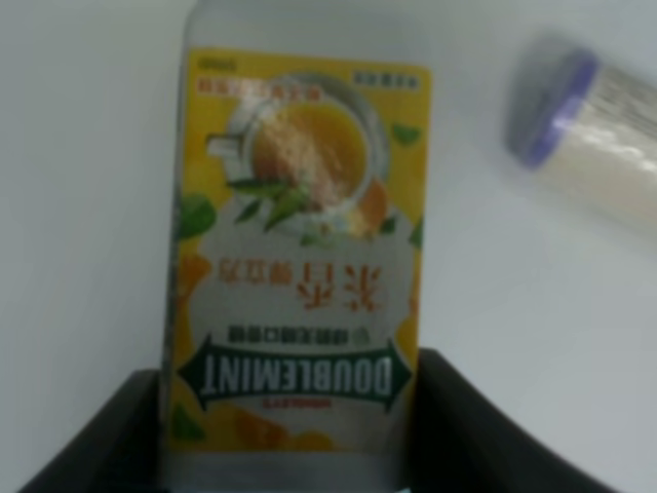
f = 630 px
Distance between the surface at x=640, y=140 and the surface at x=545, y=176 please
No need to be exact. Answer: 5 centimetres
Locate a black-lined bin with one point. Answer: not visible
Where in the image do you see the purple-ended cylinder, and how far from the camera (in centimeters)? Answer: x=595, y=123, 30 centimetres
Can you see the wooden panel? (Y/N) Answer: N
